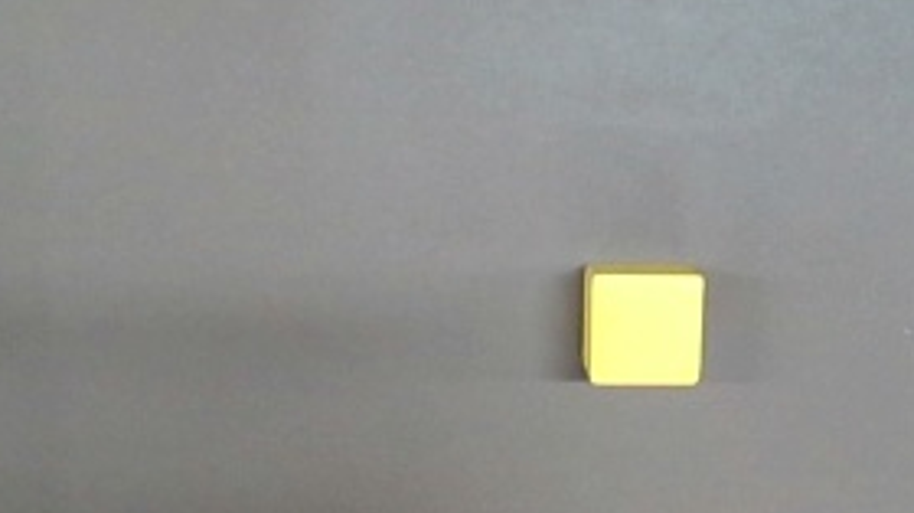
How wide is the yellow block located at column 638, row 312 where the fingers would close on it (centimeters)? Approximately 5 centimeters
